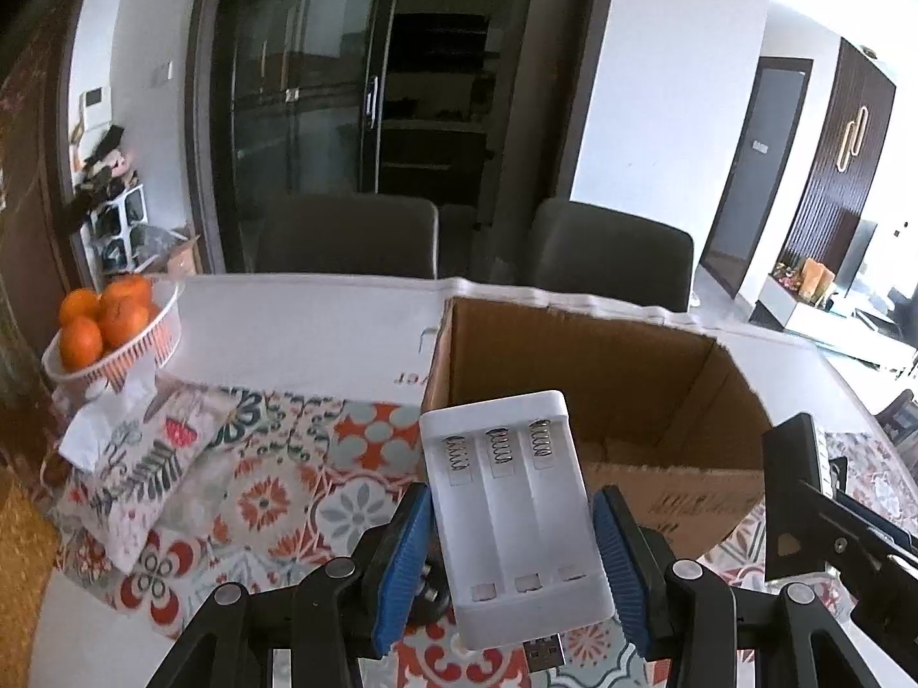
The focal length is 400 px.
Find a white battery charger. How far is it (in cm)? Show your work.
Position in the image: (511, 507)
Edge pixels: (438, 534), (588, 504)
Size in pixels = sqrt((588 - 438)^2 + (534 - 504)^2) = 153 px
Real size ≈ 4.7 cm
Depth = focal length * real size / size in pixels = 400 * 4.7 / 153 = 12.3 cm
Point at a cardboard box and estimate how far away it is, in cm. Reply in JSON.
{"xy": [670, 424], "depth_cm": 38.5}
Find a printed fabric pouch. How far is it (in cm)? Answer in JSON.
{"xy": [194, 422], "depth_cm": 29.8}
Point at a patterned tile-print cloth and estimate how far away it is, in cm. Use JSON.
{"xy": [284, 492], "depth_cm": 31.3}
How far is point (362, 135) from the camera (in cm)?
117.3
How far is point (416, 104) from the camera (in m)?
2.66
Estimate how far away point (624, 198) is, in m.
1.31
